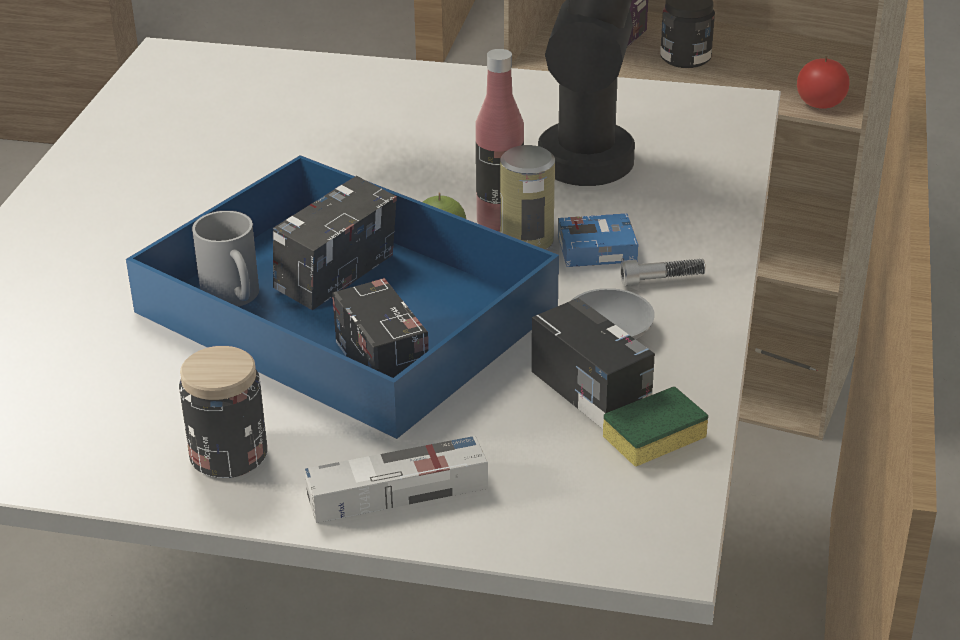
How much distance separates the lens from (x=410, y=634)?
2.602 metres

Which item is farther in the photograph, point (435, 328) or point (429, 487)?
point (435, 328)

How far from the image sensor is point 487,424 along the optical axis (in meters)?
1.756

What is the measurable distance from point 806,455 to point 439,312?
1235 mm

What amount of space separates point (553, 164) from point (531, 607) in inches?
36.87

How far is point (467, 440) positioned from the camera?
167.7 centimetres

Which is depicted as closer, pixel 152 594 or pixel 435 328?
pixel 435 328

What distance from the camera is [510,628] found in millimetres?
2611

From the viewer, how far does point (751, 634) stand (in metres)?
2.594

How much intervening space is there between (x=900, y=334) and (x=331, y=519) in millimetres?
636

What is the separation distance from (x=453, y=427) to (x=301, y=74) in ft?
2.858

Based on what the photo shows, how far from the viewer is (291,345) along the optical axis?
1773mm

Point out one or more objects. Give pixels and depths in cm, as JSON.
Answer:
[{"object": "bottle", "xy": [495, 136], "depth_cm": 199.6}, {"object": "can", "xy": [528, 194], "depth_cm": 197.5}]

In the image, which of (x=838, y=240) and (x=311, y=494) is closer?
(x=311, y=494)

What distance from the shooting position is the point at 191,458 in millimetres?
1690

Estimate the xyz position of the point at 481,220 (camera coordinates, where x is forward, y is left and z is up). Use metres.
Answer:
(2.078, -0.002, 0.126)

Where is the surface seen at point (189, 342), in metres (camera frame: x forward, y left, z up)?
(1.885, 0.334, -0.026)

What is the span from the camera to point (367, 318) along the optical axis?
5.883 ft
